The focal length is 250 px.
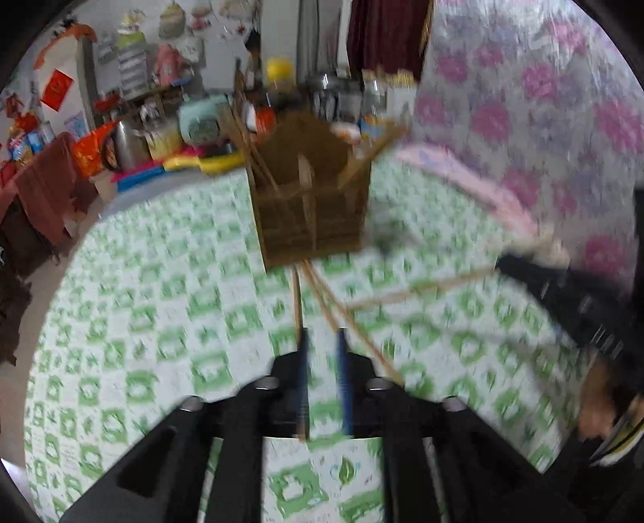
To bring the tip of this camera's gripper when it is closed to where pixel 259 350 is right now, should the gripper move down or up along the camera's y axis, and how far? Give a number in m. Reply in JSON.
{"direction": "down", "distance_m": 0.047}

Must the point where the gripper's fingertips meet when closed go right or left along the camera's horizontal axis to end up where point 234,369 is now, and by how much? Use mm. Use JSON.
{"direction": "left", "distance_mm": 91}

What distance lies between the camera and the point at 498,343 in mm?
250

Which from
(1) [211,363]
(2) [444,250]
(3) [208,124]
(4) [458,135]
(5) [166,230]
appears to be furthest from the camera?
(3) [208,124]

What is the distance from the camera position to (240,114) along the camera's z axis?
796mm

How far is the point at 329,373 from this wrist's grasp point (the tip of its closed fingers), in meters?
0.12

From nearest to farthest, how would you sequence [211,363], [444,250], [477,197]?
1. [211,363]
2. [444,250]
3. [477,197]

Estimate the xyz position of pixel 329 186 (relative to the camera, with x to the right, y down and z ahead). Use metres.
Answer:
(0.008, -0.102, 0.275)

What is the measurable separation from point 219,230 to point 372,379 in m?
0.39

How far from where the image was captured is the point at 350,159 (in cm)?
31.1

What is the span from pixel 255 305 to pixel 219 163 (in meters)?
0.49

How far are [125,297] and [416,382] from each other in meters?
0.41

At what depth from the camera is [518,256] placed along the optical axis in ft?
0.42

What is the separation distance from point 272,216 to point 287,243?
0.05m

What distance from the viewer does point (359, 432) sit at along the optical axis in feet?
0.20

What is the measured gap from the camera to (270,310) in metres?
0.29

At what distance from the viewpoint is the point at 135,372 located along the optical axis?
210mm

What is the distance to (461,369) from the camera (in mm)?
231

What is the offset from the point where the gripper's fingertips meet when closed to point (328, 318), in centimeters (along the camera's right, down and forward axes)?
(0.6, 1.7, 15.1)

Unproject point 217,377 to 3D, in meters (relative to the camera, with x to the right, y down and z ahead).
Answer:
(-0.108, 0.106, 0.222)

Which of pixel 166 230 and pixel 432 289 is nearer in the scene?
pixel 432 289

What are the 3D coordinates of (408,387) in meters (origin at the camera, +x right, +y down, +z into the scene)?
(0.086, 0.115, 0.222)

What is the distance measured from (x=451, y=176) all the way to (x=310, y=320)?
0.52 metres

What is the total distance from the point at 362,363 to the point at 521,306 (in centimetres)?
34.7

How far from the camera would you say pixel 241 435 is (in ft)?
0.17

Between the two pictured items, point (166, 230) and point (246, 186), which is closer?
point (166, 230)

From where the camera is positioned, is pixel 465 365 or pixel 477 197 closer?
pixel 465 365
